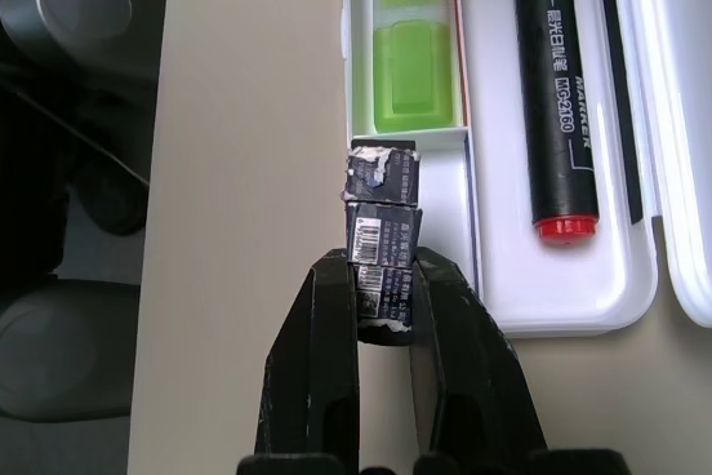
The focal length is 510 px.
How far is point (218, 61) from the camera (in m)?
0.186
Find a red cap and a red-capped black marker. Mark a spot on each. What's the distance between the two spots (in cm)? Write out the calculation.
Red cap: pixel (566, 230), depth ≈ 14.2 cm
Red-capped black marker: pixel (560, 163), depth ≈ 14.5 cm
Offset in the image plane ≈ 1.9 cm
Depth offset = 14.5 − 14.2 = 0.3 cm
Total distance = √(offset in the image plane² + depth offset²) = √(1.9² + 0.3²) = 1.9 cm
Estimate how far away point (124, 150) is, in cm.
101.7
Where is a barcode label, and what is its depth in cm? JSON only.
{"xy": [368, 227], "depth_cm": 11.0}
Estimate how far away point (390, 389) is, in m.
0.157
